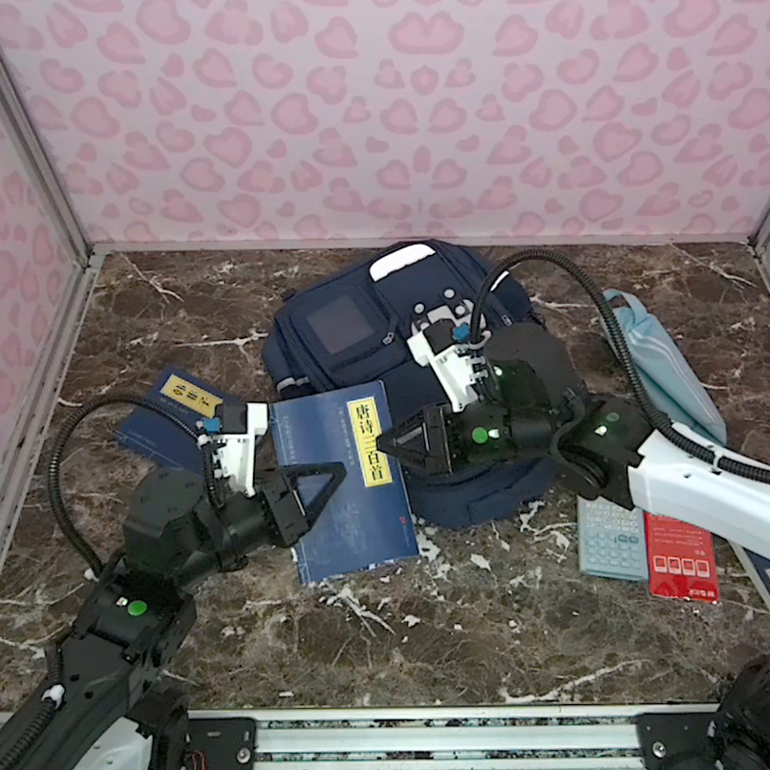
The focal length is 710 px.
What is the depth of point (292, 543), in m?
0.675
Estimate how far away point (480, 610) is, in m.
0.846
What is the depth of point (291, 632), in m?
0.835
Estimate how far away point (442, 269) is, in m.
1.112
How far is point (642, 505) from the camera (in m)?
0.574
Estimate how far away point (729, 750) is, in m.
0.665
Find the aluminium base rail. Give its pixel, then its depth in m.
(584, 753), 0.764 m
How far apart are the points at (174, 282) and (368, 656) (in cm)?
66.6
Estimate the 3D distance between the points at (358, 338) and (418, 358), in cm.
33.4
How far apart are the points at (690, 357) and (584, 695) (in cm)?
50.7
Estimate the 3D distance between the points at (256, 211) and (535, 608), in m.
0.750
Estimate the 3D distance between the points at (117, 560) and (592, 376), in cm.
70.1
